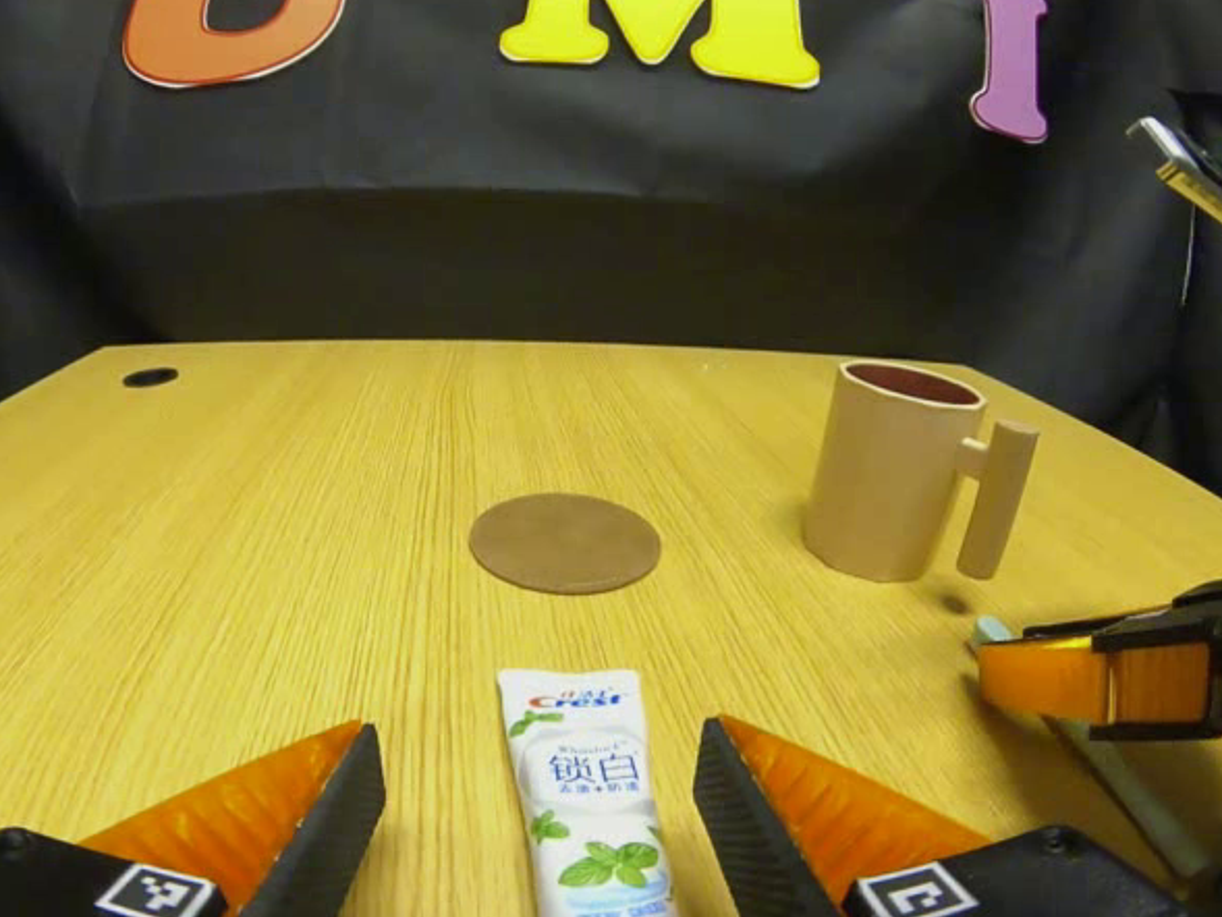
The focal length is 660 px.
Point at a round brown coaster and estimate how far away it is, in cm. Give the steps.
Pixel: (563, 540)
Edge pixels: (469, 543), (660, 543)
Size in pixels = 660 - 469 = 191 px
Physical size: about 9.2 cm
Depth = focal length * physical size / size in pixels = 660 * 9.2 / 191 = 31.8 cm
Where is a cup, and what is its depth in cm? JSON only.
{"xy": [901, 467], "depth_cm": 26.3}
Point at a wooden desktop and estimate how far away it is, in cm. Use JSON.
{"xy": [100, 600], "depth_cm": 24.2}
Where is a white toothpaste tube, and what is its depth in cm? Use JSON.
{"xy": [594, 857], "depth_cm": 13.9}
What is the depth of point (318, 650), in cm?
23.5
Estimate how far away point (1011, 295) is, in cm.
69.5
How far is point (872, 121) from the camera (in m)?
0.600
